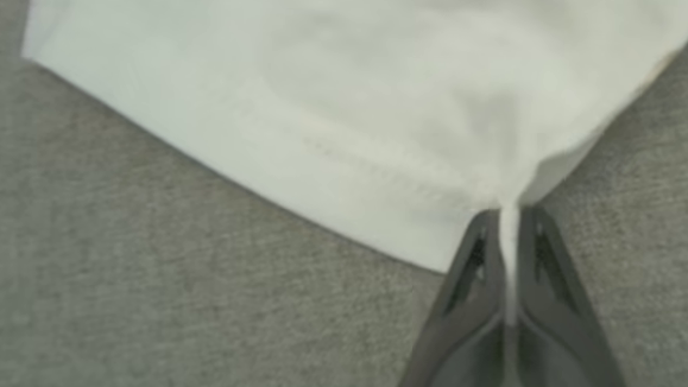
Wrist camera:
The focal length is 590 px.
What distance separates pixel x=102, y=355 from the camera in meters? Format: JSON
Answer: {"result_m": 0.124}
depth from camera for pixel x=127, y=329
[meters] Format: JSON
Answer: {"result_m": 0.122}
the depth at pixel x=332, y=207 in meters? Format: JSON
Answer: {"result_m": 0.107}
